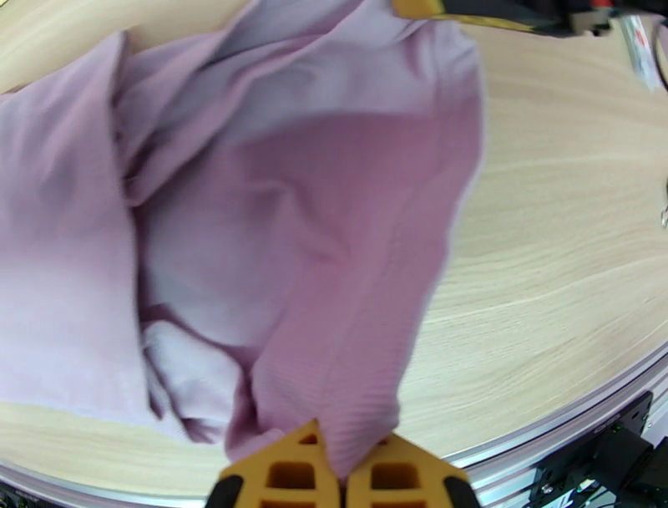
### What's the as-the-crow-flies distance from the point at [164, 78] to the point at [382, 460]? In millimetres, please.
The point at [164, 78] and the point at [382, 460] sit about 192 millimetres from each other.

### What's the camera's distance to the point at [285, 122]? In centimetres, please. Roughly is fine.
The distance from the camera to the point at [285, 122] is 17 centimetres.

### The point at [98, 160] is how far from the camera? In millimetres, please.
From the lens, the point at [98, 160] is about 133 millimetres away.

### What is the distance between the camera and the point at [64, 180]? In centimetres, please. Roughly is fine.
From the lens, the point at [64, 180] is about 13 centimetres away.

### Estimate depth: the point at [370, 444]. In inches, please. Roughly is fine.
From the lens, the point at [370, 444] is about 3 inches away.

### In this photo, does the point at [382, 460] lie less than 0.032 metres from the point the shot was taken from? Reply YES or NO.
NO.

